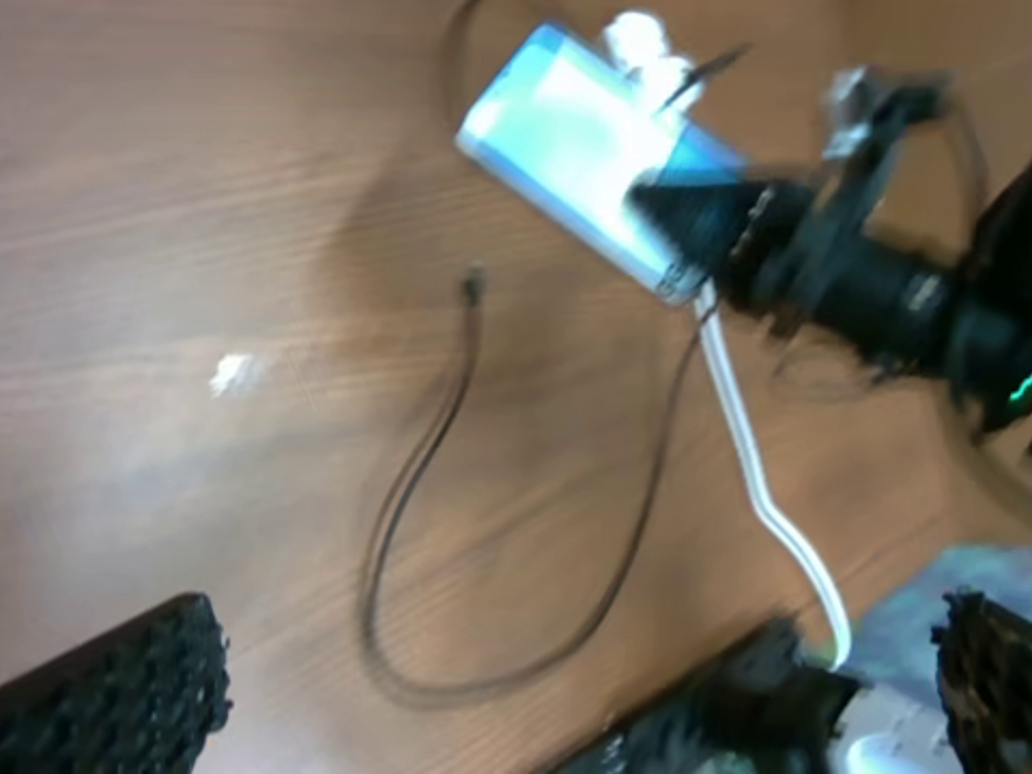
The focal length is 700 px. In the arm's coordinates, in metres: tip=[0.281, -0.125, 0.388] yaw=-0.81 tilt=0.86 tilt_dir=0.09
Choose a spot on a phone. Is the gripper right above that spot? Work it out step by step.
Phone: at (560, 132)
Going straight down, the gripper lands at: (166, 535)
Offset right in the image ≈ 0.135 m
Offset up in the image ≈ 0.211 m
Image right, in the arm's axes = (cos(yaw), sin(yaw)) = (cos(-0.81), sin(-0.81)) = (0.689, -0.724)
Image up, in the arm's axes = (-sin(yaw), cos(yaw)) = (0.724, 0.689)
Move = offset right × image right + offset up × image up = 0.135 × (0.689, -0.724) + 0.211 × (0.724, 0.689) = (0.246, 0.048) m
New position = tip + move = (0.281, -0.125) + (0.246, 0.048) = (0.527, -0.077) m
Distance to move = √(0.246² + 0.048²) = 0.251 m
Lined up (within 0.02 m)? 0.251 ≥ 0.02, so no
